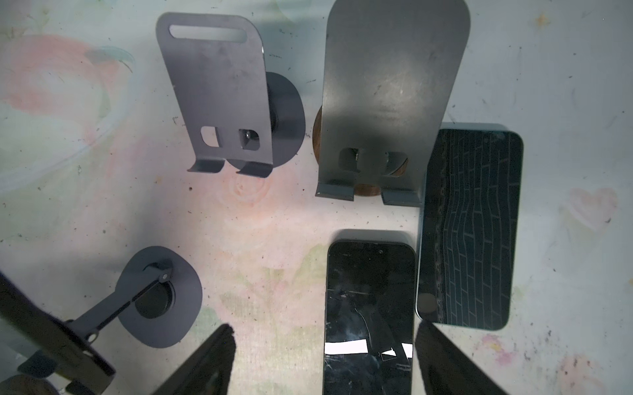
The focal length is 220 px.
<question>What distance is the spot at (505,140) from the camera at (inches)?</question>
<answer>6.9 inches</answer>
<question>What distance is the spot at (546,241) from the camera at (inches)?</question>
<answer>7.1 inches</answer>
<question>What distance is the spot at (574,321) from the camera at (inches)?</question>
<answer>7.0 inches</answer>
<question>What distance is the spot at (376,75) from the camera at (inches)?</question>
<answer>4.6 inches</answer>
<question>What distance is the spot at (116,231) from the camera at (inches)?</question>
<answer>8.4 inches</answer>
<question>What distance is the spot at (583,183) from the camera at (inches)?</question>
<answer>7.0 inches</answer>
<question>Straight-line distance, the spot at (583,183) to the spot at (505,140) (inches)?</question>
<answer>2.9 inches</answer>
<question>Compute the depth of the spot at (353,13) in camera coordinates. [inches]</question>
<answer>4.2 inches</answer>
